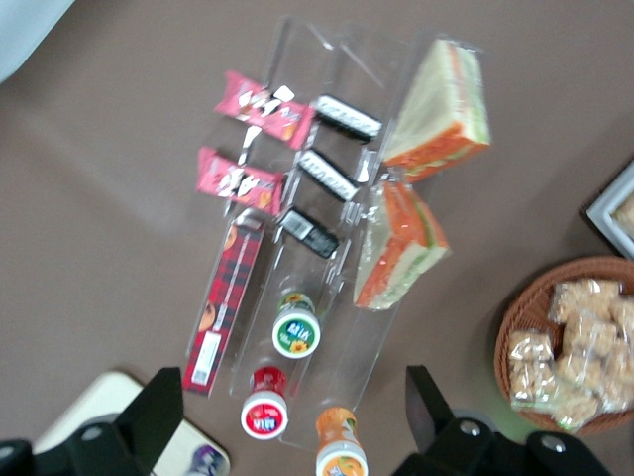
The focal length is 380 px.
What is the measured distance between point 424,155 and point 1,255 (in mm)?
629

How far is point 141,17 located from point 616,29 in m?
0.682

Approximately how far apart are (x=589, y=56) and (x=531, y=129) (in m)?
0.131

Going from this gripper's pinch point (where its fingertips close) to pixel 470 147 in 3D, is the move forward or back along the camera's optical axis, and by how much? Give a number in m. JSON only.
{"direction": "forward", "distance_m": 0.175}

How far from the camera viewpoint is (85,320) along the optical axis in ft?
1.961

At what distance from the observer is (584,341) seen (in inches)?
21.98

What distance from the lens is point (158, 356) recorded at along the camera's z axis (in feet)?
2.012

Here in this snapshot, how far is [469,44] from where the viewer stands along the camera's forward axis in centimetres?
55.0

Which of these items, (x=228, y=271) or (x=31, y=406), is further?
(x=31, y=406)

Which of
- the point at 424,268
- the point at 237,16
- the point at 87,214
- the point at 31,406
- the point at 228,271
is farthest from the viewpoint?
the point at 31,406

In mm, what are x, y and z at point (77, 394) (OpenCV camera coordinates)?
(-399, 255, 619)

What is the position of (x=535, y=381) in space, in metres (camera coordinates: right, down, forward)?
(0.321, 0.214, 0.566)

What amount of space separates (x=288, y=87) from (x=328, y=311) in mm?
342

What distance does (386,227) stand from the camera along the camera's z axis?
360 mm

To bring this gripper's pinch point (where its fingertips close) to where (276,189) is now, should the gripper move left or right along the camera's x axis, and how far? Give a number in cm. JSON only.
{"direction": "left", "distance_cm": 5.0}

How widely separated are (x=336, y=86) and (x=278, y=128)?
12.2 cm

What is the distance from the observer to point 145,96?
21.37 inches

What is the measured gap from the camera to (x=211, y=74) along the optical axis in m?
0.541

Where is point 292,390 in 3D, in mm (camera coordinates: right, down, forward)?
(-47, 248, 621)

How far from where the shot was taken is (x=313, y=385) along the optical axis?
629 mm

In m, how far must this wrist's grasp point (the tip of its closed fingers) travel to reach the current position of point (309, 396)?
0.521

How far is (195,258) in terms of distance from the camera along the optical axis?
587 millimetres

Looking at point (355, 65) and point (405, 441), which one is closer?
point (355, 65)

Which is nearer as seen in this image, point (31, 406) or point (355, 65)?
point (355, 65)

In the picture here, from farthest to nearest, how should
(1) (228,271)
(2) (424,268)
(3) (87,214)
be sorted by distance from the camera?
(3) (87,214) > (1) (228,271) > (2) (424,268)

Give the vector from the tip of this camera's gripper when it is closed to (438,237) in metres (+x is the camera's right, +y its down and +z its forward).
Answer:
(0.115, -0.054, 0.187)

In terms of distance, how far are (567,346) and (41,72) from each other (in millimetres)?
863
